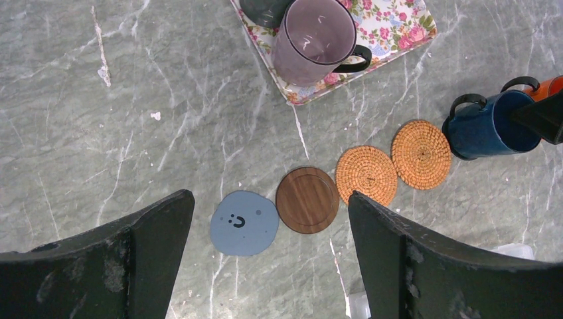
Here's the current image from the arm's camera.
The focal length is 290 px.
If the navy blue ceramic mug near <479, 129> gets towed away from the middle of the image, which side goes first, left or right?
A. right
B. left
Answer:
A
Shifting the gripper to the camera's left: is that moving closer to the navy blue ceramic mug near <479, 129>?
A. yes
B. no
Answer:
B
